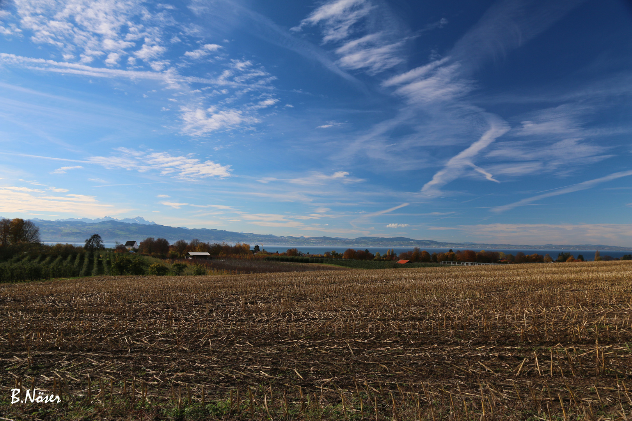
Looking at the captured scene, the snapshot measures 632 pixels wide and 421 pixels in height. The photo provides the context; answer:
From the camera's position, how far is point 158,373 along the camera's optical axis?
6797mm

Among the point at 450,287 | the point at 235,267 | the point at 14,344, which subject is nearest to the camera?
the point at 14,344

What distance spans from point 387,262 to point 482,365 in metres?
67.4

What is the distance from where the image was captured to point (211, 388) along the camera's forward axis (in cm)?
604

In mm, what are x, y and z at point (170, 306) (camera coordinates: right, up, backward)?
(-6780, -4492, -14234)

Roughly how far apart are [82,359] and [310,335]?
587 cm

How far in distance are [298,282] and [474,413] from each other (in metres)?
19.9

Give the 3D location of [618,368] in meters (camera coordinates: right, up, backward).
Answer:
(6.43, -3.37, -6.49)

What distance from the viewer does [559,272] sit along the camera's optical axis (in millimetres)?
30078

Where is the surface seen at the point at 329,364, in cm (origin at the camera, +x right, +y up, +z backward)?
(31, -356, -706)

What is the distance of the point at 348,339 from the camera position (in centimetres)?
862

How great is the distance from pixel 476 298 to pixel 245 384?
13087 millimetres

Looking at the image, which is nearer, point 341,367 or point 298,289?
point 341,367

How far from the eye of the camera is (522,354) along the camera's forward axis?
740 cm

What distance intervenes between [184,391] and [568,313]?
12678mm

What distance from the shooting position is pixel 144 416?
514 centimetres

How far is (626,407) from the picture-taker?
5.14 metres

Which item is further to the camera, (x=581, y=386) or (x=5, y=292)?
(x=5, y=292)

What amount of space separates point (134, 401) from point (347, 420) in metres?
3.84

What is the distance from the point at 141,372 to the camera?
22.5 feet

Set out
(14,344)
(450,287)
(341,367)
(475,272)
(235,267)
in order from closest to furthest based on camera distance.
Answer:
(341,367) < (14,344) < (450,287) < (475,272) < (235,267)

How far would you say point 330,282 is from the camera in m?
23.9

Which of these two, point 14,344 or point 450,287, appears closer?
point 14,344
